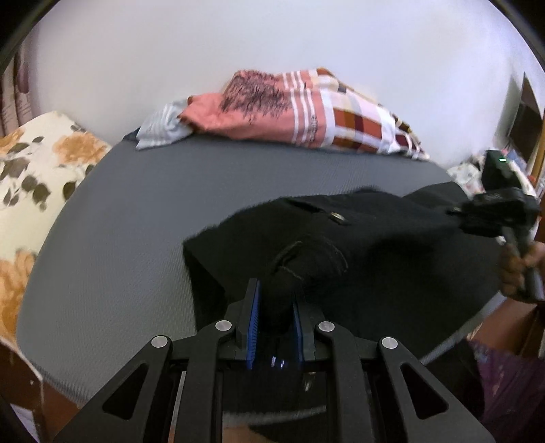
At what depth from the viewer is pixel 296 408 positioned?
115mm

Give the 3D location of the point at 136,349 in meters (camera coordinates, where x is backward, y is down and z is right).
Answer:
(-0.155, 0.122, -0.140)

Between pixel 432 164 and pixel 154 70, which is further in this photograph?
pixel 432 164

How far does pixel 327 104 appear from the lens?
1.391 ft

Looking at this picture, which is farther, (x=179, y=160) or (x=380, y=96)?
(x=380, y=96)

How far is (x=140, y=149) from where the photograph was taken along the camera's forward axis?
1.362 feet

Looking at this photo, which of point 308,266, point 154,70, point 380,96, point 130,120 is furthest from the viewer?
point 380,96

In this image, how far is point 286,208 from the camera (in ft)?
0.536

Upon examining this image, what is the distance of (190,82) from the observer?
45.0 centimetres

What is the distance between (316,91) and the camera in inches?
16.69

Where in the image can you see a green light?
[503, 160]

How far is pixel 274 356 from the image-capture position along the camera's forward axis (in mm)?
136

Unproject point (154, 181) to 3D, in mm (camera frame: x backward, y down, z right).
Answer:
(-334, -91, -219)

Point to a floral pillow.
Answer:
[41,164]

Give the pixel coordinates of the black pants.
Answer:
(375, 245)

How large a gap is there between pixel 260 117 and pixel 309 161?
0.147 m

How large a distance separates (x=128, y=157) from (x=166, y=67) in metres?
0.288

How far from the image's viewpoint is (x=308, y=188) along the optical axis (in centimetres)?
36.8

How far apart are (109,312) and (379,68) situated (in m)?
0.885

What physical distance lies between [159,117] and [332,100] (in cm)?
43.2
